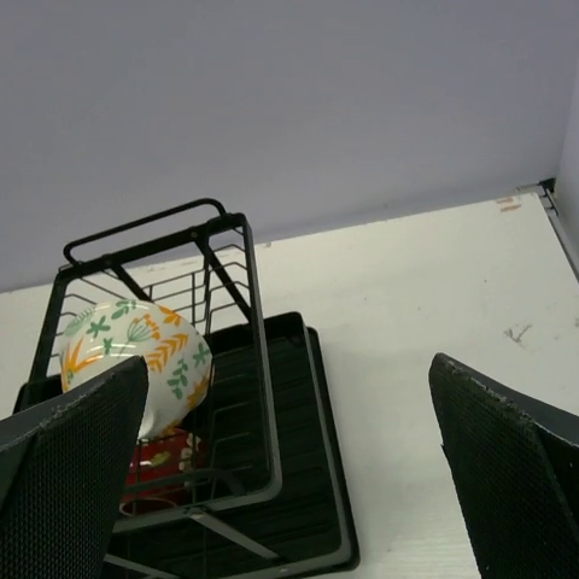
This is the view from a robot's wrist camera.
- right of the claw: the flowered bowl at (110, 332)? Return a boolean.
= false
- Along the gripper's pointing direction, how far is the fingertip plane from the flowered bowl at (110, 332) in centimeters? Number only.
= 10.7
